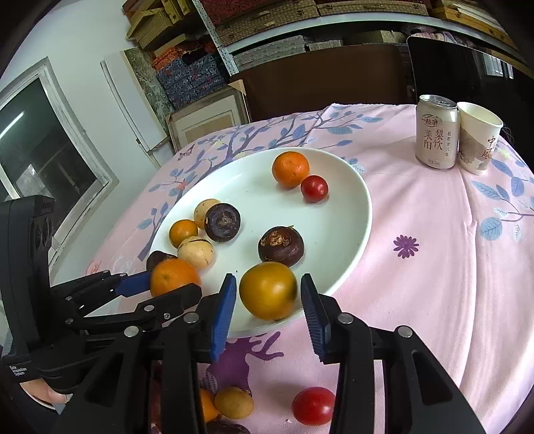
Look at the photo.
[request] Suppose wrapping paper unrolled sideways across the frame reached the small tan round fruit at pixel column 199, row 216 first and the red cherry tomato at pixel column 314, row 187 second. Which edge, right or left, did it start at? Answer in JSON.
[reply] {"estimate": "left"}
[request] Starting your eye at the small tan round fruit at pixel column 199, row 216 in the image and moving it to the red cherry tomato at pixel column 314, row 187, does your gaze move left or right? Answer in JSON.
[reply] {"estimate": "right"}
